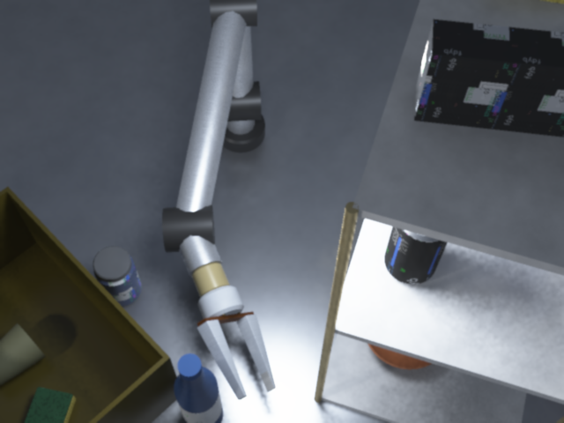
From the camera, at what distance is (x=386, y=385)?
1.16 meters

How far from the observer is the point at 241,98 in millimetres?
1294

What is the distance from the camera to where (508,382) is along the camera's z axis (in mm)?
872

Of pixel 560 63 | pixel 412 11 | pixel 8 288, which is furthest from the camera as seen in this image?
pixel 412 11

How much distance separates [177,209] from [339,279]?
43.3 cm

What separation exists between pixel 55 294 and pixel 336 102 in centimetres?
62.7

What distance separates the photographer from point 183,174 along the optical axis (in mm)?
1156

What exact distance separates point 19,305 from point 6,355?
124mm

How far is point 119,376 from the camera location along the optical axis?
117.2 cm

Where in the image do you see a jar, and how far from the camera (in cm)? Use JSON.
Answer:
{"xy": [117, 274], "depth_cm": 114.7}

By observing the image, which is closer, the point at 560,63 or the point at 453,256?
the point at 560,63

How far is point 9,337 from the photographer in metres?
1.14

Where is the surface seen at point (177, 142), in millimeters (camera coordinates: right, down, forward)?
(-194, -129, 1400)

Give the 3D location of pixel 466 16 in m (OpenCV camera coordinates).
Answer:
(0.189, -0.200, 0.773)

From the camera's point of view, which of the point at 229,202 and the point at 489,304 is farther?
the point at 229,202

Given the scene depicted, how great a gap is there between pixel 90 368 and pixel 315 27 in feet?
2.67

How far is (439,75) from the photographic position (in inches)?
25.44

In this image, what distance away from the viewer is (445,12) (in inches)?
30.51
